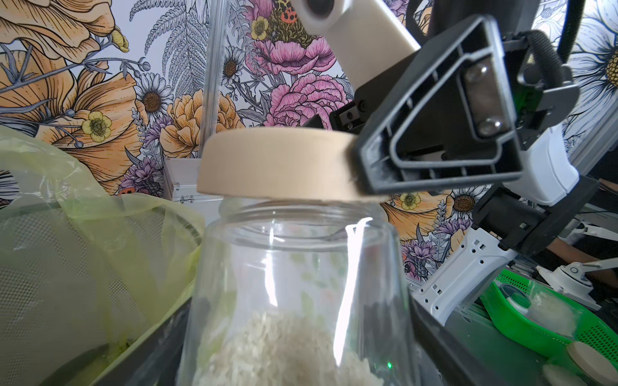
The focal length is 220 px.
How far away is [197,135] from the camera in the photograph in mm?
812

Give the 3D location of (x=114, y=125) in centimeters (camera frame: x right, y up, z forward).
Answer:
(-45.3, 13.7, 52.2)

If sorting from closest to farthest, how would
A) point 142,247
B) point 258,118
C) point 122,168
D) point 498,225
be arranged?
point 142,247 < point 498,225 < point 122,168 < point 258,118

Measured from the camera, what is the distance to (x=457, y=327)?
2.101 ft

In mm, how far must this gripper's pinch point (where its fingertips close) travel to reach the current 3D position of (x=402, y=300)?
41

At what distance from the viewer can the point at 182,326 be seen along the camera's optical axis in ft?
0.25

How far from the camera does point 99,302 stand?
31.1 centimetres

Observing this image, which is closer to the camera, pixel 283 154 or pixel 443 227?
pixel 283 154

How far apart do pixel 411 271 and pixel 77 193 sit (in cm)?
89.0

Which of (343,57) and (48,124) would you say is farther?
(48,124)

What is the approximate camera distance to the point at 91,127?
478 millimetres

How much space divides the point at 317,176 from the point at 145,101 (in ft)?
2.28

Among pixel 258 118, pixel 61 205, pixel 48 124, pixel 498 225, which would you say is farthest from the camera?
pixel 258 118

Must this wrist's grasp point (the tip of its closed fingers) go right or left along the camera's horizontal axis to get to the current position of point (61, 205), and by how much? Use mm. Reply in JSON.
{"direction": "left", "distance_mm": 273}

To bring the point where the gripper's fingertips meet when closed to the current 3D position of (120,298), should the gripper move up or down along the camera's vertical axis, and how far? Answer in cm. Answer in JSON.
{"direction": "down", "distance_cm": 10.4}

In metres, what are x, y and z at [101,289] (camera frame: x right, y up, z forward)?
(-0.282, -0.135, 0.303)

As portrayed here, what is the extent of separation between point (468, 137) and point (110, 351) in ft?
1.77

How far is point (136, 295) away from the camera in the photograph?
1.063 ft

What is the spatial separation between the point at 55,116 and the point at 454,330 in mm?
1076

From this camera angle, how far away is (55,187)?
0.779 ft

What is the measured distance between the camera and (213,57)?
0.73 meters

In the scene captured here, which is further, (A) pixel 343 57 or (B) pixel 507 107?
(A) pixel 343 57

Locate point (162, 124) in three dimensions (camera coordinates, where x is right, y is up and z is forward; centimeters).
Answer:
(-41.9, 17.6, 65.0)

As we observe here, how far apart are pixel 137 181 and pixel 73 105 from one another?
24.1cm

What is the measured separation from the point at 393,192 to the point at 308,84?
68.6 centimetres

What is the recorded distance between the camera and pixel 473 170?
0.09 meters

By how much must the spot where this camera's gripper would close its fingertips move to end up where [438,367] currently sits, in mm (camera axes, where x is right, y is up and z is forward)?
(45, -5, -24)
